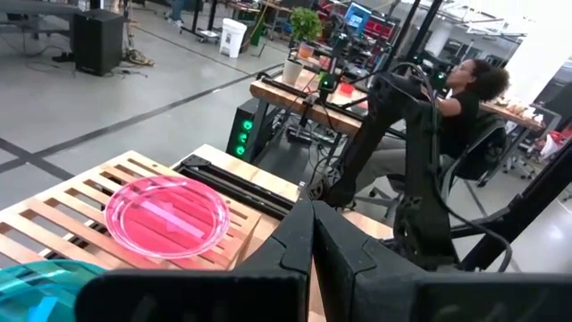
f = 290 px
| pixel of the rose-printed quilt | no rose-printed quilt visible |
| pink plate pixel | 167,215 |
